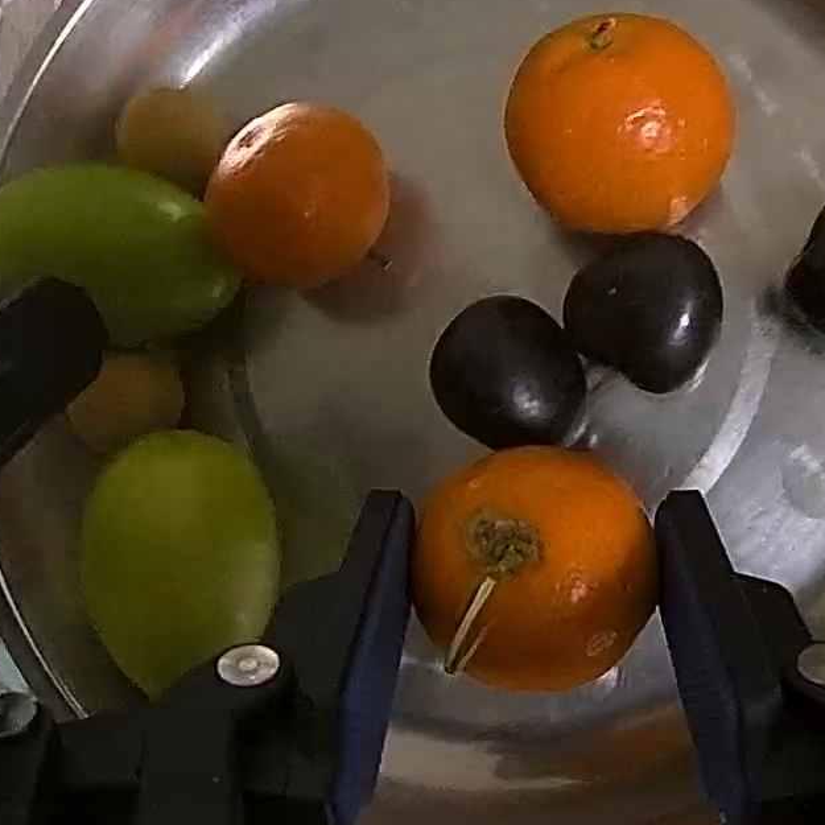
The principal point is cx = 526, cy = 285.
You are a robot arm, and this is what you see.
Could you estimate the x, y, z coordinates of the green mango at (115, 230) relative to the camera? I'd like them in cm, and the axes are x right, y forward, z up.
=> (-8.2, 14.6, 1.5)
